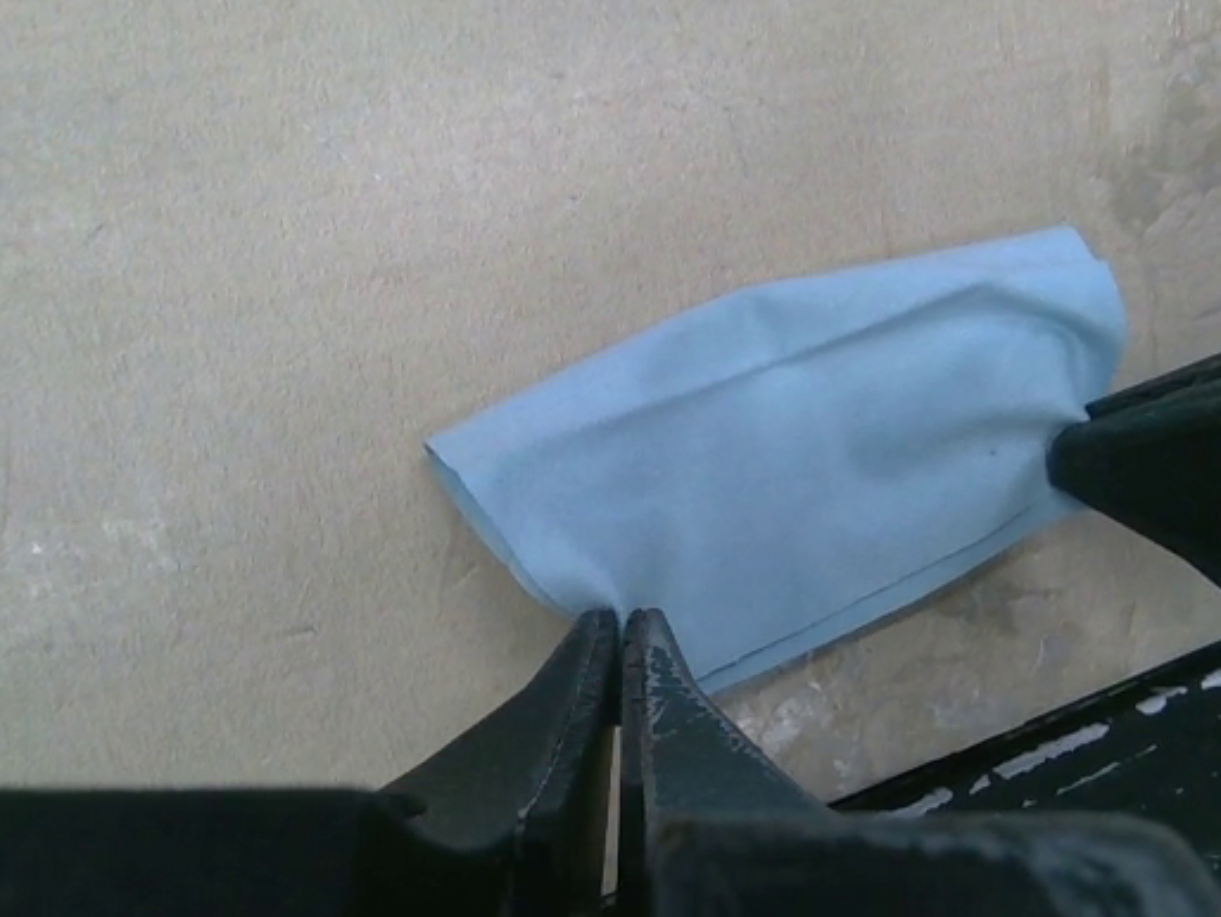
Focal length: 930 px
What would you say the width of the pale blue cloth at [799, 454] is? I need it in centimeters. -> About 6.8 centimeters.
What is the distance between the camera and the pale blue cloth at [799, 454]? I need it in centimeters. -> About 17.1 centimeters.
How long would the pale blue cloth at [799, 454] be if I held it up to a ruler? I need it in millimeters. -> About 120 millimeters.
